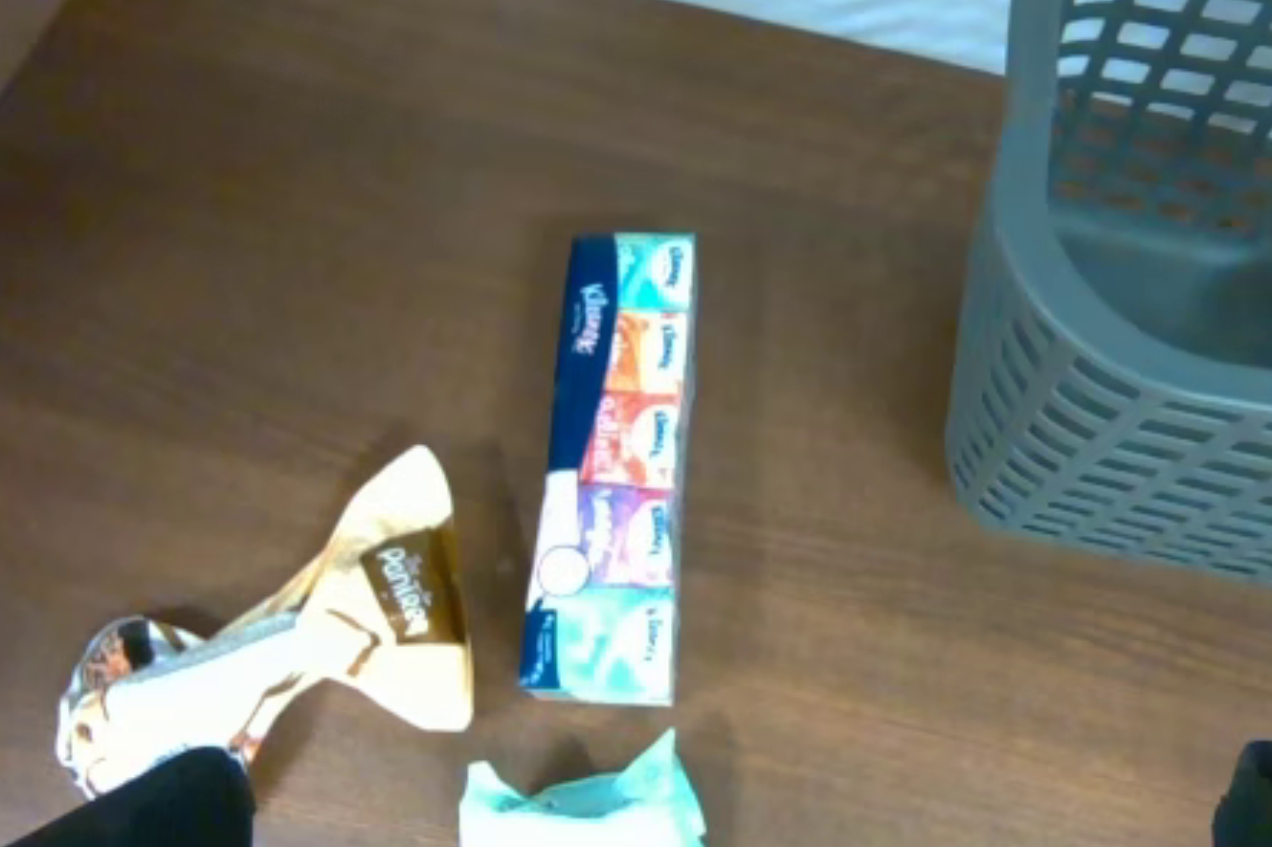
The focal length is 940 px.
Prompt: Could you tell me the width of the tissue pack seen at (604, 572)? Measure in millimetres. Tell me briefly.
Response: roughly 69 mm

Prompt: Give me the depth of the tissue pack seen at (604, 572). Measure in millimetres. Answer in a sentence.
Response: It's 470 mm away.

